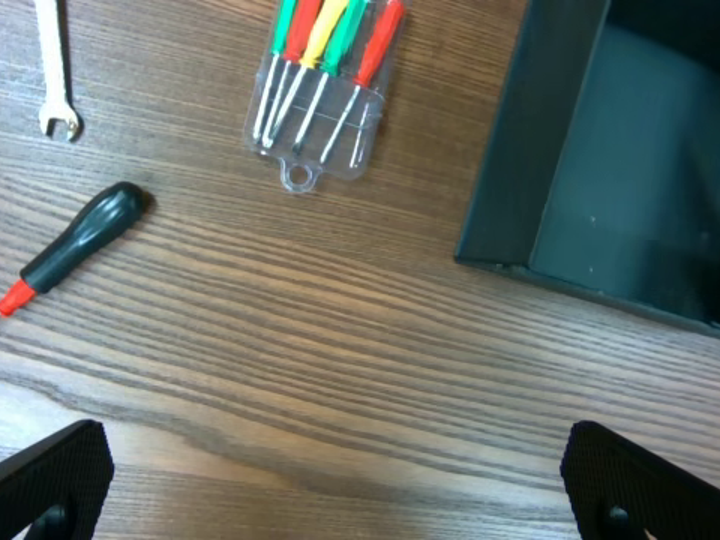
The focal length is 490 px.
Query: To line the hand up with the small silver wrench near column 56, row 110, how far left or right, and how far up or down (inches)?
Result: 6.0 inches left, 1.4 inches up
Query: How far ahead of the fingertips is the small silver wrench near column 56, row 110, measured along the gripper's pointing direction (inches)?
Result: 7.9 inches
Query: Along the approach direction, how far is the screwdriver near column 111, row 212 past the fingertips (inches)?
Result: 6.8 inches
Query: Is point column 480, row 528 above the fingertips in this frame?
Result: no
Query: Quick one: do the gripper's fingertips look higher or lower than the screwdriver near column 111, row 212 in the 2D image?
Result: lower
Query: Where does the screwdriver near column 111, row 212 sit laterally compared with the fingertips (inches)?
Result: 4.7 inches left
